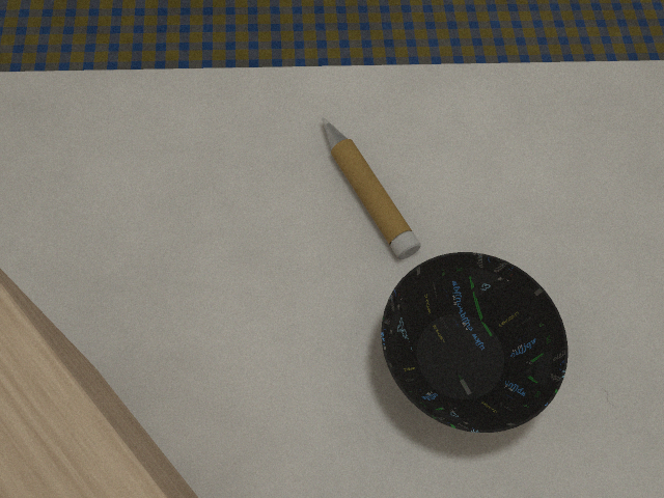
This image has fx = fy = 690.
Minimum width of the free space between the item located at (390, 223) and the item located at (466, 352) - 3 cm
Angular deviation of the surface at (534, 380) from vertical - 35 degrees
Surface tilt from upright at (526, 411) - 28 degrees
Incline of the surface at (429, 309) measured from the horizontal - 51 degrees
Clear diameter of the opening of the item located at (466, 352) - 9 cm
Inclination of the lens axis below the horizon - 65 degrees
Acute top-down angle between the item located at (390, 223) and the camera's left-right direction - 61 degrees
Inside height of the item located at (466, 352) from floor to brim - 3 cm
